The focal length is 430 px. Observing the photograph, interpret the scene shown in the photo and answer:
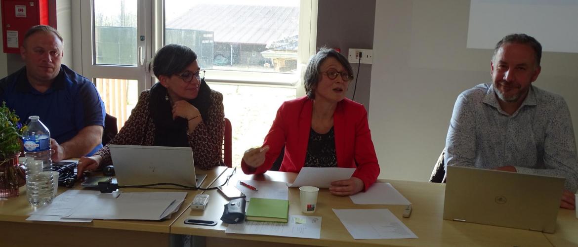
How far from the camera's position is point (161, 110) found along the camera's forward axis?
2.12 m

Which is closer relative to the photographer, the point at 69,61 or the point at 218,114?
the point at 218,114

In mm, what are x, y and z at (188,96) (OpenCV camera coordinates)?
(-496, -133, 2143)

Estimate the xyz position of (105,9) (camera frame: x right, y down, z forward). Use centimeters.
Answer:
(-152, -94, 360)

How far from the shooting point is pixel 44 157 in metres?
1.79

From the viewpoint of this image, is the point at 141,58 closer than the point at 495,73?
No

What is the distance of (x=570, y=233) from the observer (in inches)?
54.9

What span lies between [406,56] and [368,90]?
1.18ft

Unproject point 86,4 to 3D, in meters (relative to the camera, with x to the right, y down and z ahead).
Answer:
(-1.67, -0.98, 3.58)

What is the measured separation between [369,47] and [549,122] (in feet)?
4.60

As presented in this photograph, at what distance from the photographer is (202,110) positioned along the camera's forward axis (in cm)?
214

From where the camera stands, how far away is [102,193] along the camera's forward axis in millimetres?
1624

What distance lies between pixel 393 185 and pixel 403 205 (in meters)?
0.25

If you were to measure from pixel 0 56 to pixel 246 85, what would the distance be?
1963mm

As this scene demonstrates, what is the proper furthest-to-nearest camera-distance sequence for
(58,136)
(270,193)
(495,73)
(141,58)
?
(141,58)
(58,136)
(495,73)
(270,193)

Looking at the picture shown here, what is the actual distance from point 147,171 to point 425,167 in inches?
87.3

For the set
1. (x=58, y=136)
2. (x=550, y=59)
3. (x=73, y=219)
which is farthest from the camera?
(x=550, y=59)

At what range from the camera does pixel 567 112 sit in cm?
202

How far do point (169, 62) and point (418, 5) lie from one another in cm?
184

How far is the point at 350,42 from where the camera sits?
3145mm

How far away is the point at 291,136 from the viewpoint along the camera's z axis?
81.7 inches

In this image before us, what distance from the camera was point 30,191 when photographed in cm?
149

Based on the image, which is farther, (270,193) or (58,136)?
(58,136)
